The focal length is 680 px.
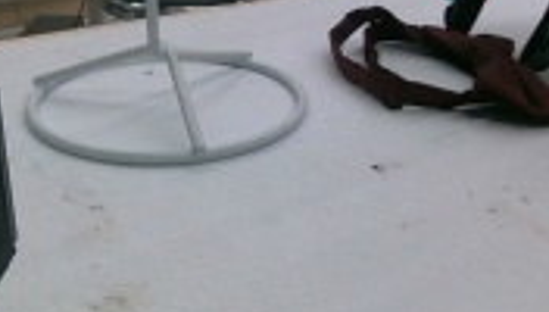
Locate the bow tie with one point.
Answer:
[478,73]

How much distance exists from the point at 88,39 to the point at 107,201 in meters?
0.205

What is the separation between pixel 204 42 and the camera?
0.436m

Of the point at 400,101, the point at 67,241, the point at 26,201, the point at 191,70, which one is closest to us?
the point at 67,241

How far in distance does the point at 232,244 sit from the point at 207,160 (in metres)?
0.061

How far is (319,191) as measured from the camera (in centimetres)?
27.1

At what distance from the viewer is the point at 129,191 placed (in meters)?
0.266

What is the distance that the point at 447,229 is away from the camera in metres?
0.250

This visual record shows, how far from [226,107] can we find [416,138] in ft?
0.311

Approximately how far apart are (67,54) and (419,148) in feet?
0.734

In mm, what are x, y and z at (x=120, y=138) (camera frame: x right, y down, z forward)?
(-70, -8, 306)

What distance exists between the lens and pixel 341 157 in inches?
11.67

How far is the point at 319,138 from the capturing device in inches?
12.30

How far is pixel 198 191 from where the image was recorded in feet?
0.878

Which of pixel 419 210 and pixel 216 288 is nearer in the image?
pixel 216 288

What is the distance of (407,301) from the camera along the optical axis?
0.214m

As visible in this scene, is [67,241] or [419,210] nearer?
[67,241]

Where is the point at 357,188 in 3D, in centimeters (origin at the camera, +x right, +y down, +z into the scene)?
(3.3, 1.3, 27.3)
